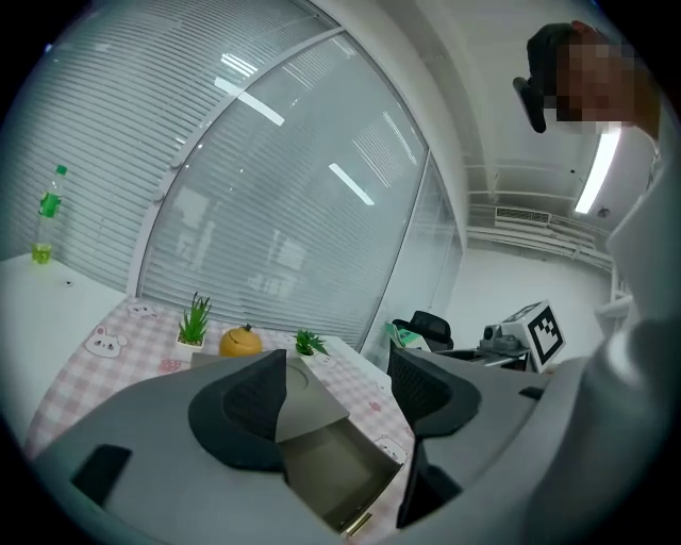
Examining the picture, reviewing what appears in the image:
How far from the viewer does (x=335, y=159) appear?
1.905 ft

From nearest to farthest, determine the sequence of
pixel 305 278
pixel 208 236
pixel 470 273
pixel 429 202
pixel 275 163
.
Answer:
pixel 208 236 → pixel 275 163 → pixel 305 278 → pixel 429 202 → pixel 470 273

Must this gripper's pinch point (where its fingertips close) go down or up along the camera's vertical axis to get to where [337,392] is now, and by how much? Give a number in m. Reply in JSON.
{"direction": "down", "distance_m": 0.254}

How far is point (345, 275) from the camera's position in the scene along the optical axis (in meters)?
0.753

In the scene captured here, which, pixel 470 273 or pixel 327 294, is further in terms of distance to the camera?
pixel 470 273

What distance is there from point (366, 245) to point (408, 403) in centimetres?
77.1

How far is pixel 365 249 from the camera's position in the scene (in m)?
0.807

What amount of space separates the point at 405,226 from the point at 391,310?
599 mm

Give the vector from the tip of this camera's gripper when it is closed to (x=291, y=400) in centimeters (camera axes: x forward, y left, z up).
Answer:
(10.8, 9.3, -16.1)

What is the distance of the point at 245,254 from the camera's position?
17.94 inches

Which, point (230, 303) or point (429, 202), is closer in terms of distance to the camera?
point (230, 303)

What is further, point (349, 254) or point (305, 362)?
point (349, 254)

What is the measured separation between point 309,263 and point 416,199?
0.921 m

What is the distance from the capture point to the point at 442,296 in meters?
2.018

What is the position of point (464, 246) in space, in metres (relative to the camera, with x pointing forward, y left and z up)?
(2.439, -2.167, 0.449)

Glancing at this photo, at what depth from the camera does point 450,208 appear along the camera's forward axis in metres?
1.642

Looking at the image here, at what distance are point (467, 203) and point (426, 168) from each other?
1912 mm

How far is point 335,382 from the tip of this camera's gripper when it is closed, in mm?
376

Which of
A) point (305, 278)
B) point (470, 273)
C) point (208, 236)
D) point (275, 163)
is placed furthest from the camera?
point (470, 273)

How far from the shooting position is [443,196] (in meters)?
1.464

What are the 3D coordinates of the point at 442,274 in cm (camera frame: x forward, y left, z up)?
(180.3, -123.2, -3.1)

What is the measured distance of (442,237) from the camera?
158.9 centimetres

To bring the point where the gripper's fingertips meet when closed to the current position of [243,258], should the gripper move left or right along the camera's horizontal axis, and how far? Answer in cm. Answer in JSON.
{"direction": "left", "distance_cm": 31.7}

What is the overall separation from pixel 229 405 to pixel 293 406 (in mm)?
239

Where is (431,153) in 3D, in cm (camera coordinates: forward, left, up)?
(111.0, -77.6, 103.0)

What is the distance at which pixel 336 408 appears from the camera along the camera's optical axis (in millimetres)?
238

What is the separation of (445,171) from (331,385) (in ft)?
6.512
